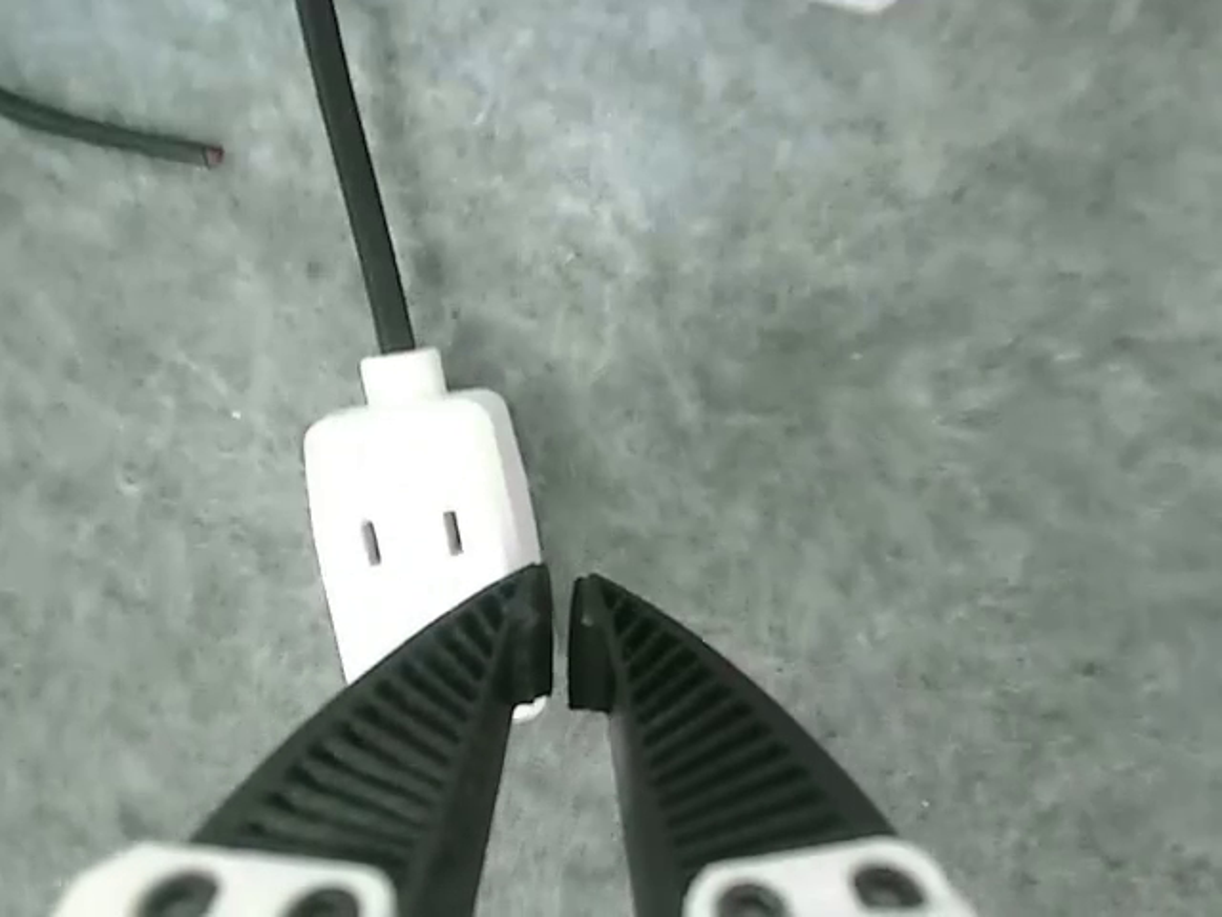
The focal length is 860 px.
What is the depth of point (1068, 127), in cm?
13.0
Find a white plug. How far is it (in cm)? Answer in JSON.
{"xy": [422, 514], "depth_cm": 12.3}
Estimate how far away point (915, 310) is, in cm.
13.5
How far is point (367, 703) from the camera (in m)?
0.096
